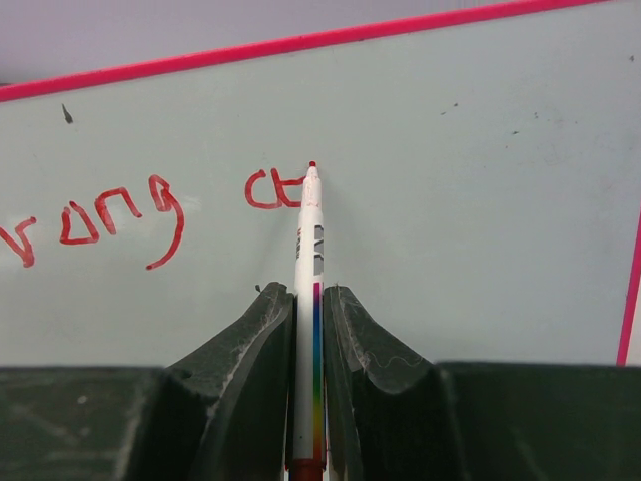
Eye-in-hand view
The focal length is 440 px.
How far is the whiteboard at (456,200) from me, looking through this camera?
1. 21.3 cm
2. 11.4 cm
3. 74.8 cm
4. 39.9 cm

1.

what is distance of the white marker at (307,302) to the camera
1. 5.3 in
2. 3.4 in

1.

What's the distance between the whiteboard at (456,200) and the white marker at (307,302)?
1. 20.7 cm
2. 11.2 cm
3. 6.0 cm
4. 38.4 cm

2.

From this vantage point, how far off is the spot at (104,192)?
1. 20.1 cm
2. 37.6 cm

1.

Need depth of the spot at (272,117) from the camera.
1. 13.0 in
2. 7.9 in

2.

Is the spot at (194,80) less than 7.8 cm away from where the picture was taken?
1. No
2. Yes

1.

